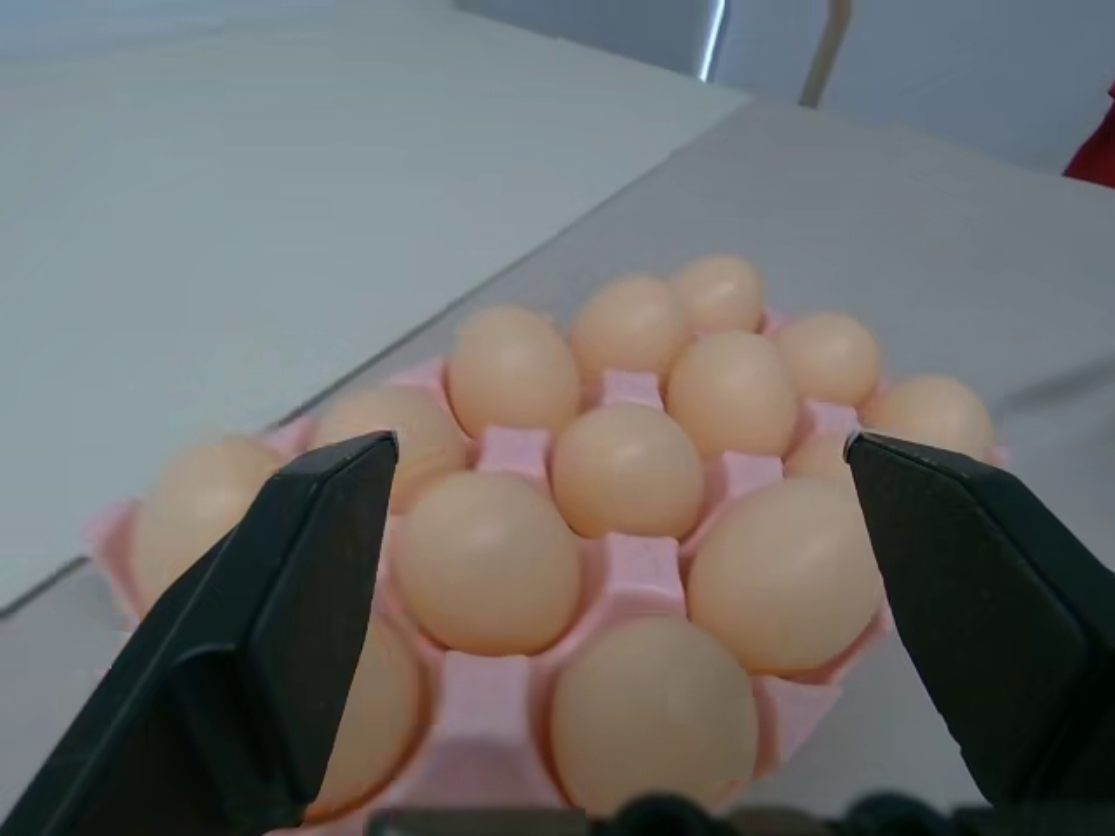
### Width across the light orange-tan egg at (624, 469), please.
0.038 meters

